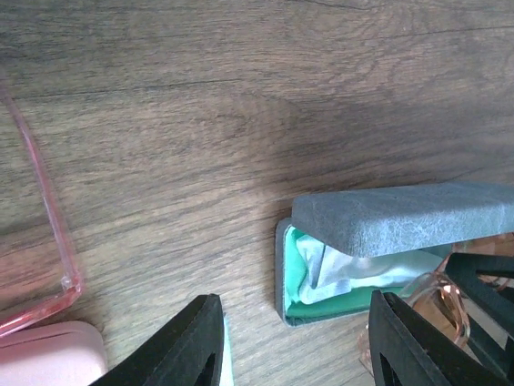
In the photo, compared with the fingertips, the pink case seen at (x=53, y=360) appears lower.
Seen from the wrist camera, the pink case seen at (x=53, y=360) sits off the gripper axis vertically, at 6.3cm down.
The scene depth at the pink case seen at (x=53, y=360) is 15.4cm.
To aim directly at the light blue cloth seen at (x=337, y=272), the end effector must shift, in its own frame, down.
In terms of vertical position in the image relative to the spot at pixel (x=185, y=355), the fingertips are further up.
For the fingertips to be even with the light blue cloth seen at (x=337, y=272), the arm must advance 11.5cm.
